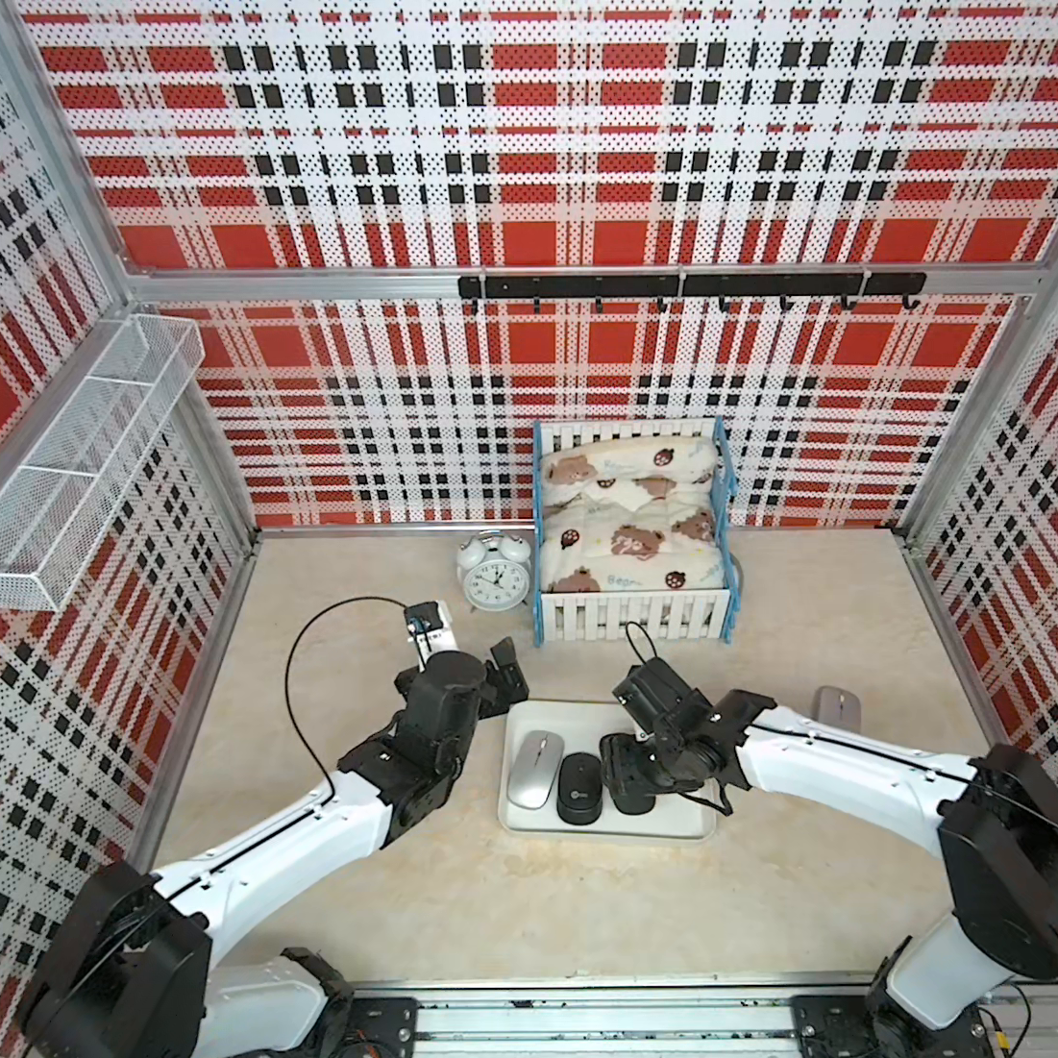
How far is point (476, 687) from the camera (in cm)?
63.3
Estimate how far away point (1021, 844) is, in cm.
49.0
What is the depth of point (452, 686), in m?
0.621
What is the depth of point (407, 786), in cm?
60.3
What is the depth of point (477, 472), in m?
1.225
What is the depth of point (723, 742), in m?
0.611
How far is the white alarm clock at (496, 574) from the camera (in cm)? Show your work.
True span ≈ 11.0 cm
Edges: (459, 574), (532, 574)
Apparent span = 532 − 459 = 73 px
Focal length ≈ 700 px
Distance from the camera = focal length × true span ÷ apparent span = 700 × 11.0 ÷ 73 = 105.5 cm
